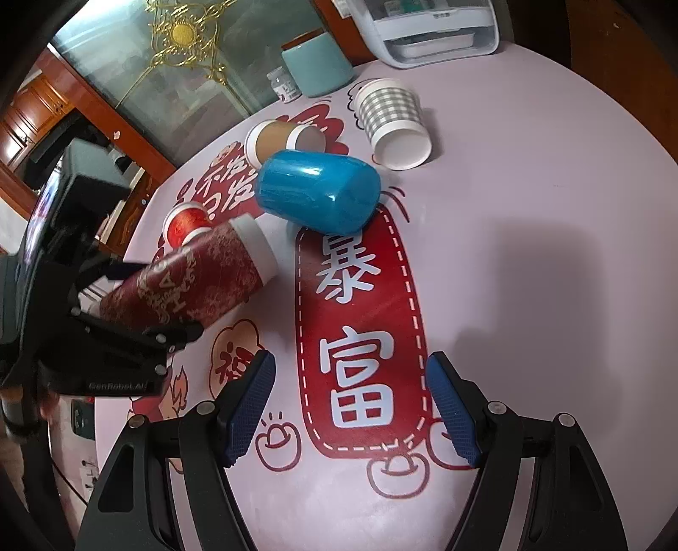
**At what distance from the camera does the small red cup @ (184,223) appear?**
0.246m

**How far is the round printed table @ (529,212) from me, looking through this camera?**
0.166m

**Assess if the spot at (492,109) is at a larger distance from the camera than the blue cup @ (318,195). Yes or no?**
yes

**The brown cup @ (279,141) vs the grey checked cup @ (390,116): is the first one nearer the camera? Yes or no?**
no

